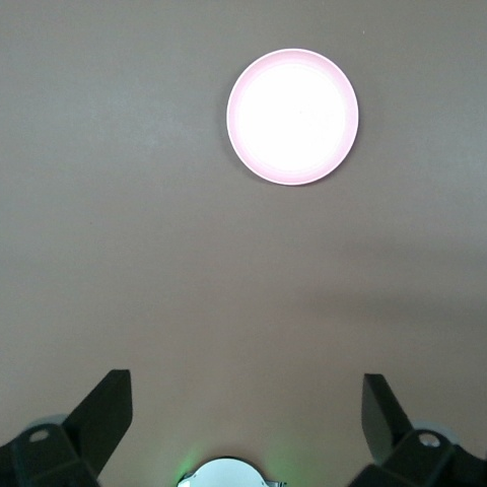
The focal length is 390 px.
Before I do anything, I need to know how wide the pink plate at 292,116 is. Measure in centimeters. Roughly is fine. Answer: 20
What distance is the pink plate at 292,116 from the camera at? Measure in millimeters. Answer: 606
